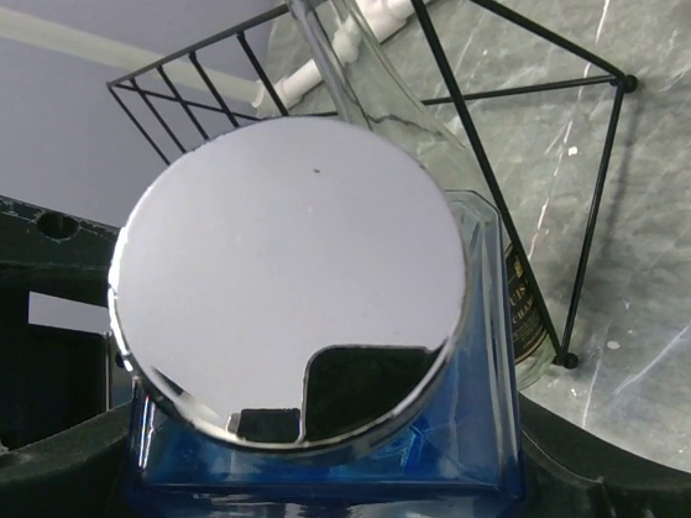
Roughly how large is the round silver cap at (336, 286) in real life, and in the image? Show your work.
Real size: about 4.9 cm
Endpoints: (109, 279), (463, 291)
Apparent size = sqrt((463 - 109)^2 + (291 - 279)^2) = 354 px
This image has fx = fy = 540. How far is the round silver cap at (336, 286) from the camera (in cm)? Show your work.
Distance from the camera = focal length * real size / apparent size = 540 * 4.9 / 354 = 7.5 cm
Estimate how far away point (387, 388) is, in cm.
6.9
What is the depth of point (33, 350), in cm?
15.7
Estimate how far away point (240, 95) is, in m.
0.656
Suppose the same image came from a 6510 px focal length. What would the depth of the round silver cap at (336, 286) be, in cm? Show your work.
Distance from the camera = focal length * real size / apparent size = 6510 * 4.9 / 354 = 90.1 cm
